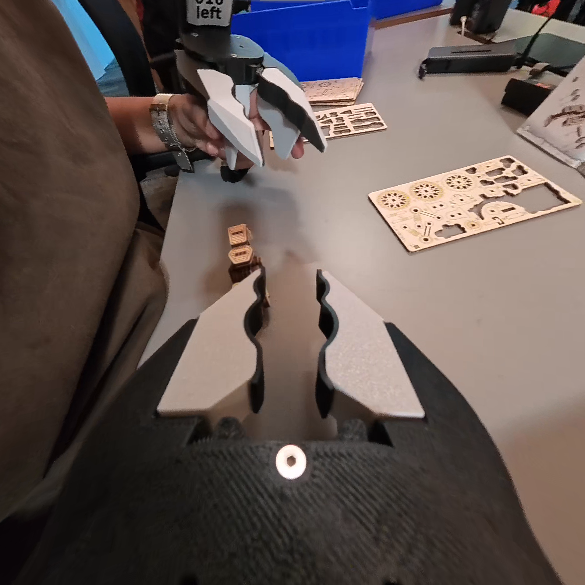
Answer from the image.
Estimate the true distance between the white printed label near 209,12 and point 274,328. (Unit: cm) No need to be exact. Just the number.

28

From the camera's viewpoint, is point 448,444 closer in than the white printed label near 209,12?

Yes.

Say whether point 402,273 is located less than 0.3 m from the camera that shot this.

Yes.

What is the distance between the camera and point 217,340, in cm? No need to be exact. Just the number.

8

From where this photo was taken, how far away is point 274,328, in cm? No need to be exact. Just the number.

19

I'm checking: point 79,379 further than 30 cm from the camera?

No.

